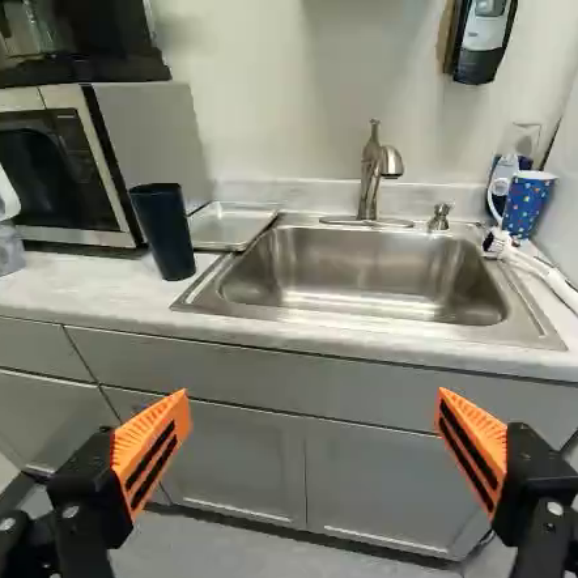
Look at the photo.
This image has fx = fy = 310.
real length of the dark blue cup in centimeters? Leave out the unit.

17.7

Estimate how far the shallow metal tray lies from the dark blue cup in the physical scene. (Unit: centimeters) Leave out the unit.

27.9

What's the distance between the dotted mug and the microwave in centimeters? Leave out the unit.

96.6

Edge to edge, how wide is the dark blue cup in centimeters? Leave out the unit.

7.6

